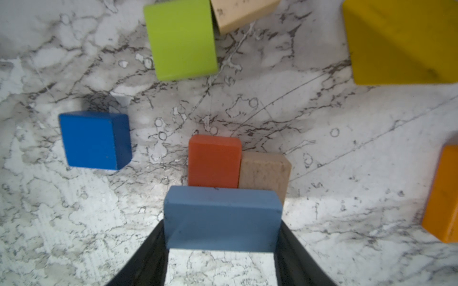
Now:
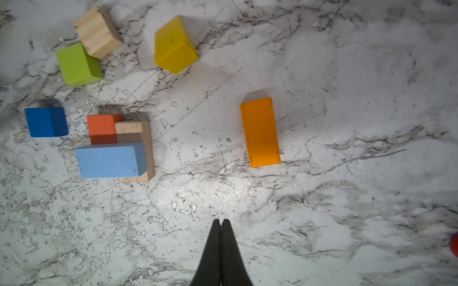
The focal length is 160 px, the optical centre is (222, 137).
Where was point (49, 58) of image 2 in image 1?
[107, 17]
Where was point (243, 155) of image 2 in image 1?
[413, 214]
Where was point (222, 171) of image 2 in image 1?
[373, 233]
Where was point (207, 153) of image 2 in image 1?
[361, 208]
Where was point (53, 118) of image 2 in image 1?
[116, 137]
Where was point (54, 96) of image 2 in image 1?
[110, 92]
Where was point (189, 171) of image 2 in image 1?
[325, 229]
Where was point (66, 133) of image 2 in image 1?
[130, 158]
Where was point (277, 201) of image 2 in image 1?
[433, 271]
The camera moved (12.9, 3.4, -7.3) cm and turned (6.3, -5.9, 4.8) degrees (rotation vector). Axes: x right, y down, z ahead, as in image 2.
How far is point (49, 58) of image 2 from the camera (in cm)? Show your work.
Match in image 1: (107, 17)
Lens distortion: small, but non-square pixels can throw off triangulation
Depth ≈ 17.1 cm
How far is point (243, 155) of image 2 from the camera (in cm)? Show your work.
Match in image 1: (413, 214)
Lens distortion: small
Corrected for the turn = (413, 214) rotated by (-6.3, 5.9, -4.8) degrees = (482, 230)
Shift in x = 482 - 243 = 239 px
Pixels from centre = 482 - 222 = 260 px
Depth = (focal length · move right - pixels from centre · move ahead) / shift = (160 · 12.9 - 260 · (-7.3)) / 239 = (2064 - (-1898)) / 239 = 3962 / 239 = 16.6 cm
